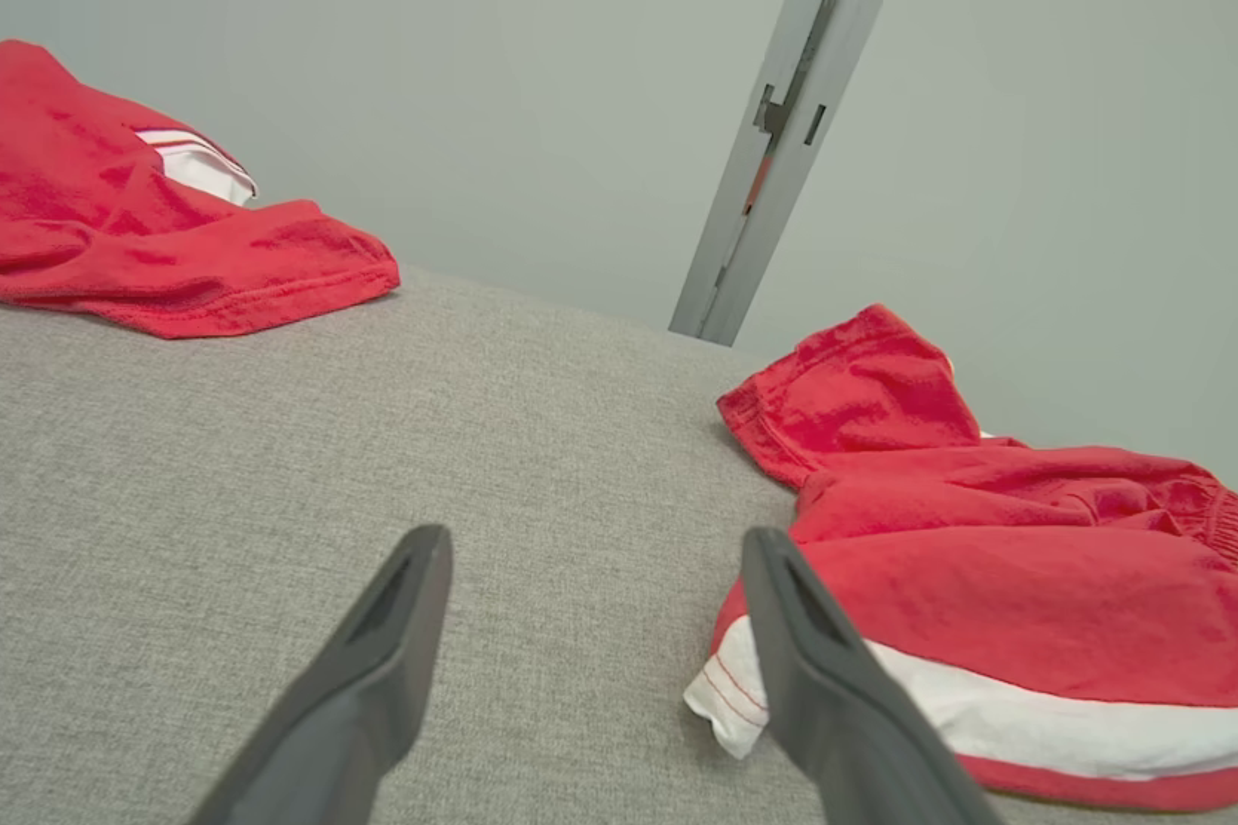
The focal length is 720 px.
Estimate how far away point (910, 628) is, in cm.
23.7
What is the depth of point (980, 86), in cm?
64.7
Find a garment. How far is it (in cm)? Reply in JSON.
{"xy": [1035, 595], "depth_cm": 25.4}
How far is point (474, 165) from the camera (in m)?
0.676
